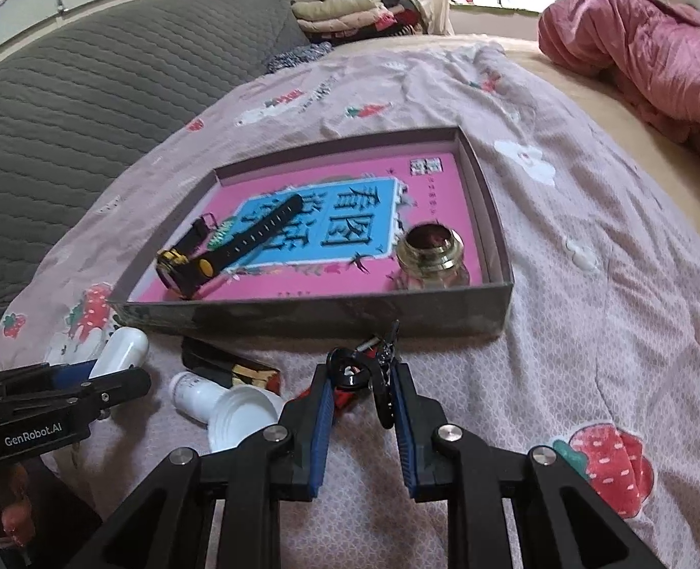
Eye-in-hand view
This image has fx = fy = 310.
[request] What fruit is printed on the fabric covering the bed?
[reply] Red strawberries are printed on the fabric.
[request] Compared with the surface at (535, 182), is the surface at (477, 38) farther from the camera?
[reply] Yes.
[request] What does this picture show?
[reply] A black gripper holds a small dark object over a patterned bedspread, near a shallow box with a watch and a small jar in it and a few loose items in front.
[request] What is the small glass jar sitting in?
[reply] The jar is sitting in the shallow box with the pink interior.
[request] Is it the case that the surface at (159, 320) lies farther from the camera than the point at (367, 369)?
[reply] Yes.
